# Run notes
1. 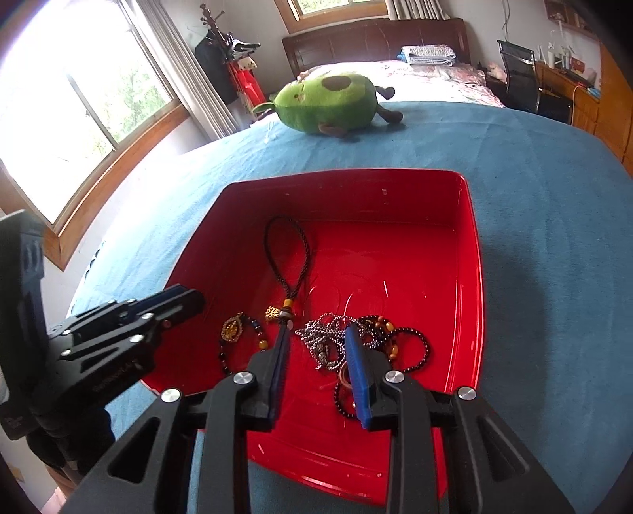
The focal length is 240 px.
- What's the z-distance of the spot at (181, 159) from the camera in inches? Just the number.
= 25.1
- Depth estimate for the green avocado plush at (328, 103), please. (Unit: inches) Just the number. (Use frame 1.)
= 12.7
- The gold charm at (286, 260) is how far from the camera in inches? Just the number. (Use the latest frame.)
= 10.0
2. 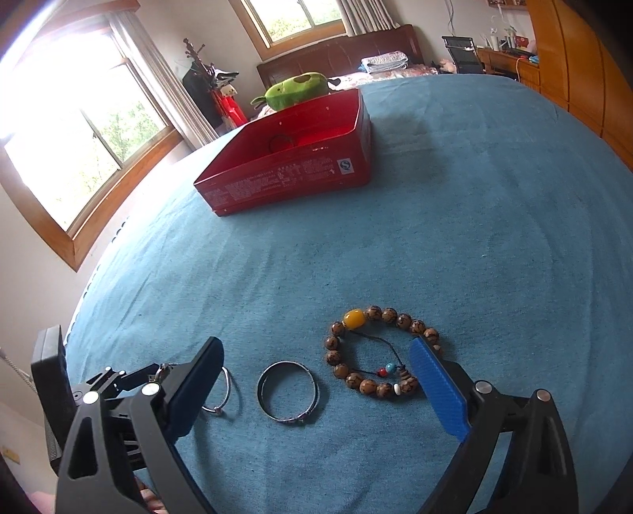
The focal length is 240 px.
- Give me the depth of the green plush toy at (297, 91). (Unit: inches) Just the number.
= 20.5
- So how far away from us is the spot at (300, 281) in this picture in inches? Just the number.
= 8.7
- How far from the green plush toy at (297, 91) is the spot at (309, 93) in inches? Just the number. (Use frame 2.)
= 1.4
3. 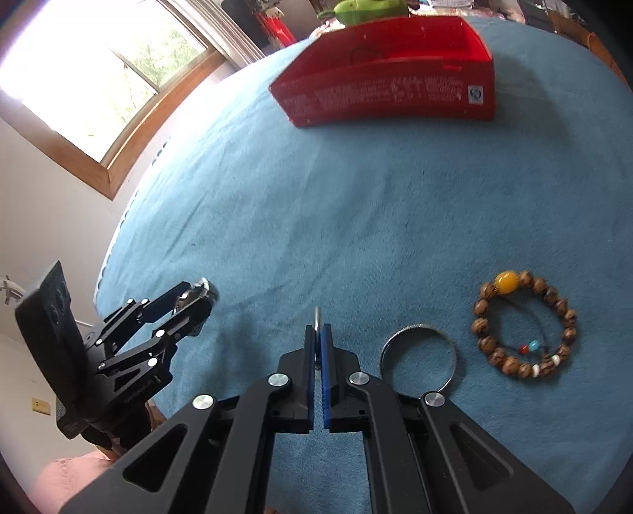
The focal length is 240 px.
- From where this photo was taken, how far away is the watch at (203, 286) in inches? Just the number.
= 7.6
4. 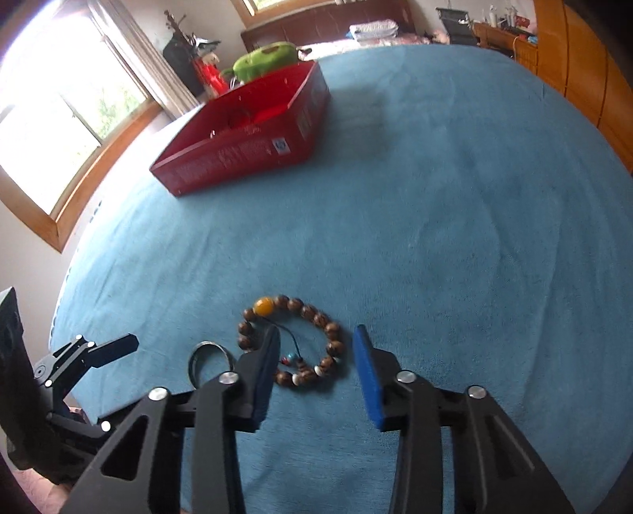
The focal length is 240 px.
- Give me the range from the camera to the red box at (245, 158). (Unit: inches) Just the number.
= 10.0
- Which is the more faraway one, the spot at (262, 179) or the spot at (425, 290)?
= spot at (262, 179)
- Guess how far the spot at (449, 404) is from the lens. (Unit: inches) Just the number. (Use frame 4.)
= 2.6
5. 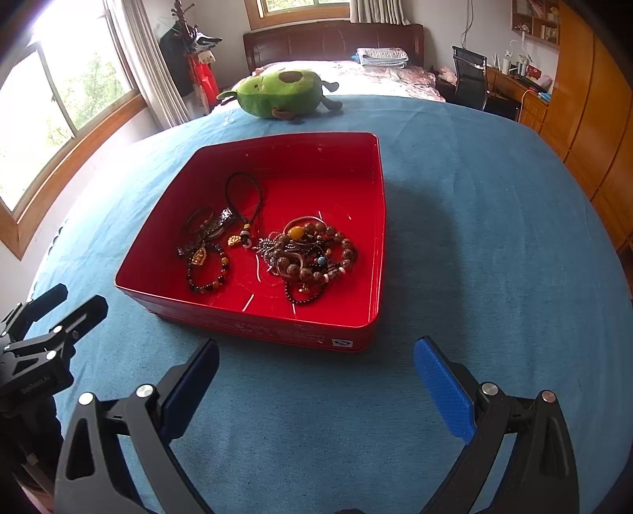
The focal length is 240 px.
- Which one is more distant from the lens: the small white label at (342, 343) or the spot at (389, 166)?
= spot at (389, 166)
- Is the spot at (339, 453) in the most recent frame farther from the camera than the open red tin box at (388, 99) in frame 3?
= no
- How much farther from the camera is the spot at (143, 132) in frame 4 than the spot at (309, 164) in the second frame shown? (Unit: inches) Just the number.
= 42.6
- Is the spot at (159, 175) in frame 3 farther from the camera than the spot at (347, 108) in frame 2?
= yes
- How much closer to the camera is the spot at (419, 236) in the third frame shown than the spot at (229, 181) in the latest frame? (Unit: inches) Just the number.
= 6.5
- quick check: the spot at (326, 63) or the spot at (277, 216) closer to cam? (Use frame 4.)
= spot at (277, 216)
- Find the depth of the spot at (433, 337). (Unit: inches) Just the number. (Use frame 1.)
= 6.6
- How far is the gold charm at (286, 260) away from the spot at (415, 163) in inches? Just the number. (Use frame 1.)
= 8.1
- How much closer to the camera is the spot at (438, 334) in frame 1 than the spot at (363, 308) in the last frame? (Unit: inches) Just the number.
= 1.7
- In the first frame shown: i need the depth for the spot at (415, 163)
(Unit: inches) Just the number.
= 10.9
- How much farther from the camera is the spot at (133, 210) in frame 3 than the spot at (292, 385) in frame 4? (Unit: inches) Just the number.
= 14.4
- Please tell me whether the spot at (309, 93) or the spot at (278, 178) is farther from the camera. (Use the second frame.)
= spot at (309, 93)
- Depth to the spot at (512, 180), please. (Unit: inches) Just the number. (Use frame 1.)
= 8.4
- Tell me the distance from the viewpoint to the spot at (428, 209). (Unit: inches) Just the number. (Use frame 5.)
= 10.3
